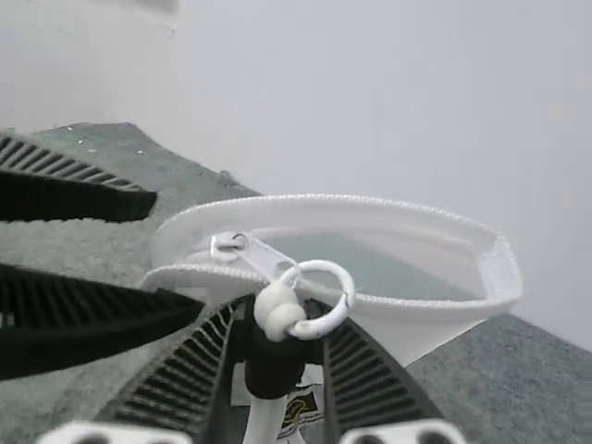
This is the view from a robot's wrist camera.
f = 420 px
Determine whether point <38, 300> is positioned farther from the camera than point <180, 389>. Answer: Yes.
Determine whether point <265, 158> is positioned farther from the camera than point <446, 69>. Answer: Yes.
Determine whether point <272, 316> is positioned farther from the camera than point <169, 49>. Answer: No.
